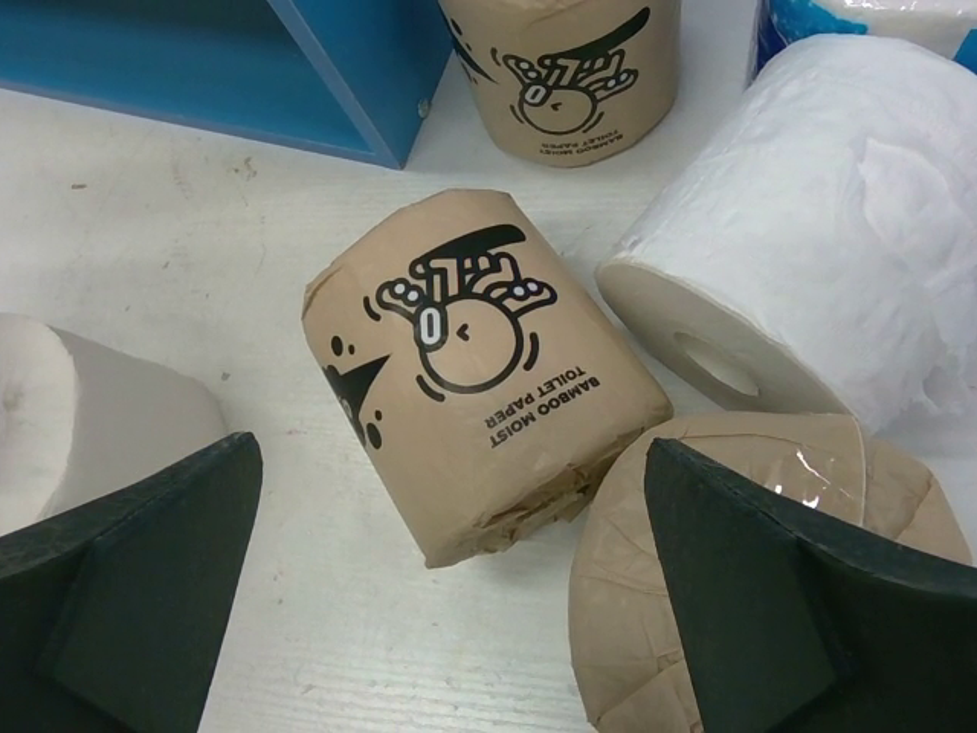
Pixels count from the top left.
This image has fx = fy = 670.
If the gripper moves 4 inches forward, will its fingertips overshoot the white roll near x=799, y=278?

yep

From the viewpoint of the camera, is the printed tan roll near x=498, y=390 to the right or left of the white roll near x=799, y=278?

left

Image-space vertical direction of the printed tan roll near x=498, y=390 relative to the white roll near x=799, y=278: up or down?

down

